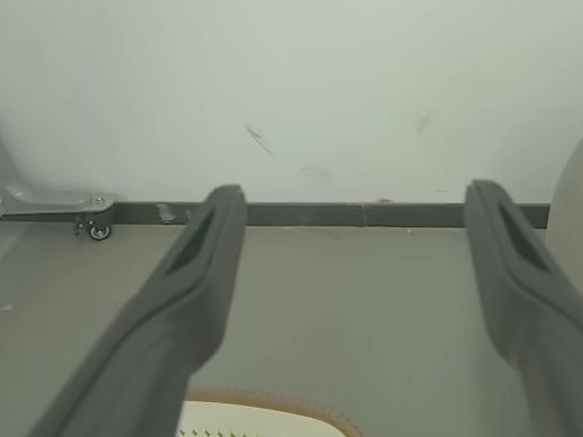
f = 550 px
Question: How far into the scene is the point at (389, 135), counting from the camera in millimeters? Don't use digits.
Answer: Eight hundred thirty-five millimetres

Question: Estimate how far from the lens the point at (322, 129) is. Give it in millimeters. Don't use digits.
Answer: Eight hundred fifty-nine millimetres

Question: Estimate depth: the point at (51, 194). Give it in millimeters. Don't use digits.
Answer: One thousand fifty-three millimetres

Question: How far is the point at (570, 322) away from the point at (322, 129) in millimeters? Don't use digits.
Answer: Seven hundred ninety-eight millimetres

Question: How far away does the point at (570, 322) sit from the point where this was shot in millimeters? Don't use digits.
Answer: Seventy-six millimetres

